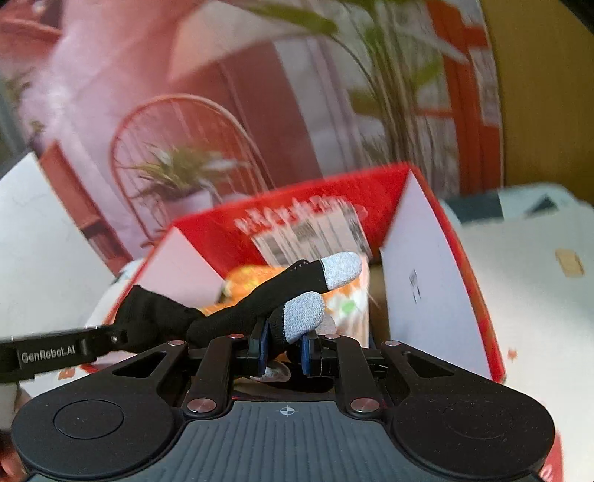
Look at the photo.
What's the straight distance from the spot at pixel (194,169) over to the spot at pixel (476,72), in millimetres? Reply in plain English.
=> The vector from the spot at pixel (194,169) to the spot at pixel (476,72) has a length of 619 millimetres.
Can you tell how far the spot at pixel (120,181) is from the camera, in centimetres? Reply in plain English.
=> The z-distance from the camera to the spot at pixel (120,181) is 63.0 centimetres.
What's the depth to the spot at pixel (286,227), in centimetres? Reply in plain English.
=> Relative to the camera, the spot at pixel (286,227) sits at a depth of 32.0 centimetres.
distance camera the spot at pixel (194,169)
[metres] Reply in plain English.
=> Looking through the camera, the spot at pixel (194,169) is about 0.583 metres away.
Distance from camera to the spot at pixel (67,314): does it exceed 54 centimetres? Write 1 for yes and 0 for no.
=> 1
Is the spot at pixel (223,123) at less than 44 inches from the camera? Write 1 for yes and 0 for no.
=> 1
